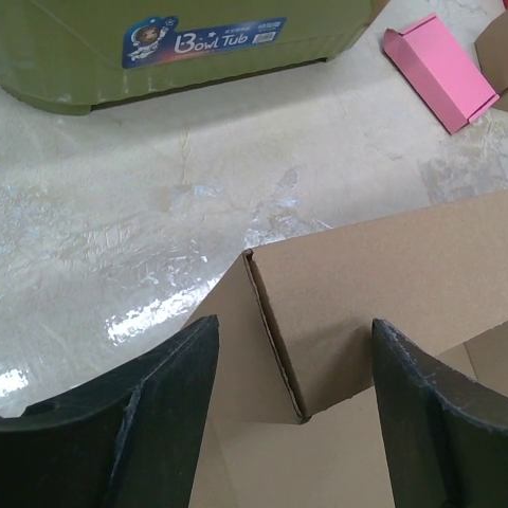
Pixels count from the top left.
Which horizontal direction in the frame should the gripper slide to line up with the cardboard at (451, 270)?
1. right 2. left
1
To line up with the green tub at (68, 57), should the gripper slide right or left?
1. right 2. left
2
